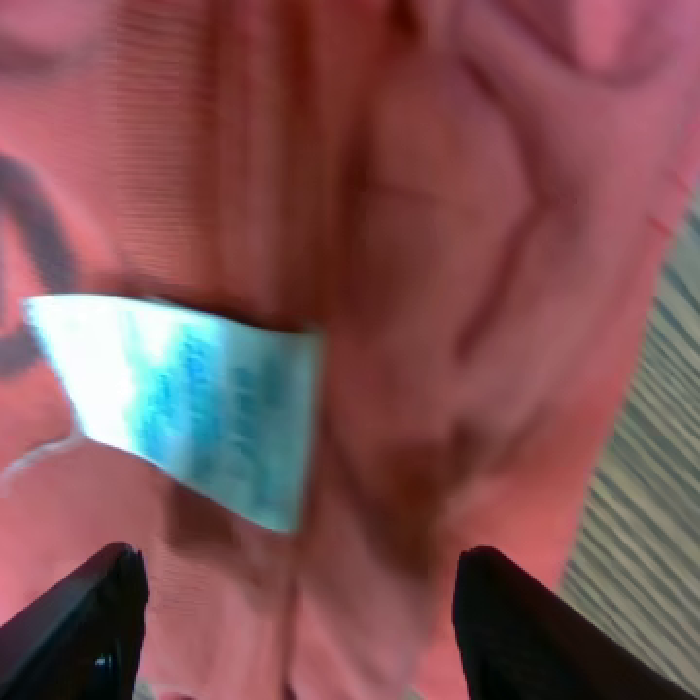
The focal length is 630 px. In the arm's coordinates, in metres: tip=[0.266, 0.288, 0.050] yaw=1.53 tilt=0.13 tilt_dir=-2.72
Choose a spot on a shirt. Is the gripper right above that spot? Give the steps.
Shirt: at (459, 255)
Where the gripper would land: (310, 443)
Gap right in the image ≈ 0.030 m
Gap up in the image ≈ 0.040 m
Image right, in the arm's axes = (cos(yaw), sin(yaw)) = (cos(1.53), sin(1.53)) = (0.041, 0.999)
Image up, in the arm's axes = (-sin(yaw), cos(yaw)) = (-0.999, 0.041)
Move = gap right × image right + gap up × image up = 0.030 × (0.041, 0.999) + 0.040 × (-0.999, 0.041) = (-0.039, 0.032) m
Target = tip + move = (0.266, 0.288) + (-0.039, 0.032) = (0.227, 0.320) m
Distance to move = √((-0.039)² + 0.032²) = 0.050 m
Lined up (within 0.02 m)? 0.050 ≥ 0.02, so no
